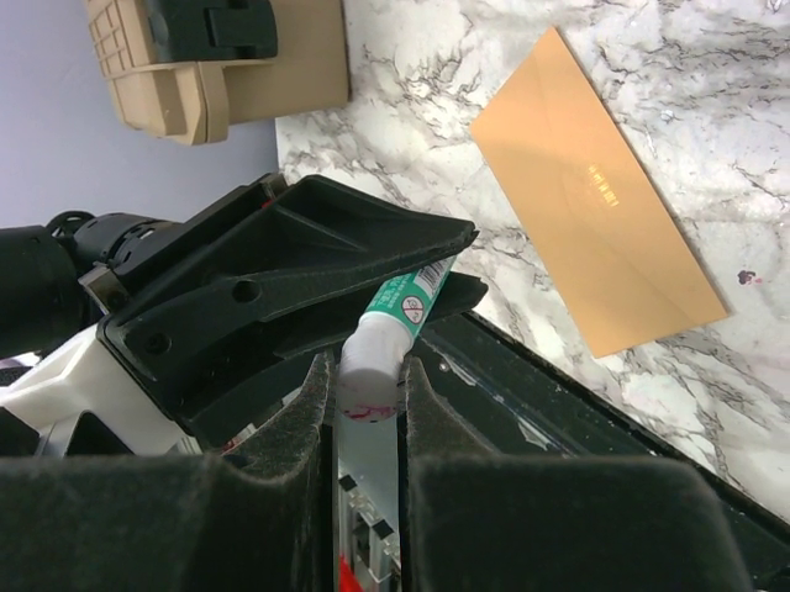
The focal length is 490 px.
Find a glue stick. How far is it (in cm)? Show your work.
Position in the image: (396, 313)
Edge pixels: (359, 321), (413, 342)
Span in pixels = sqrt((413 - 359)**2 + (342 - 321)**2) = 58 px
Real span ~ 1.8 cm
Distance from the camera = focal length * real span / span in pixels = 490 * 1.8 / 58 = 15.2 cm
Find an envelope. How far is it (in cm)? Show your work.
Position in the image: (632, 284)
Edge pixels: (509, 79), (662, 336)
Span in pixels = sqrt((662 - 509)**2 + (336 - 79)**2) = 299 px
Real span ~ 21.8 cm
Distance from the camera = focal length * real span / span in pixels = 490 * 21.8 / 299 = 35.7 cm
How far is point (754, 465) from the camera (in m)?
0.306
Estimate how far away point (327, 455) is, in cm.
8.0
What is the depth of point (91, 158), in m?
0.661
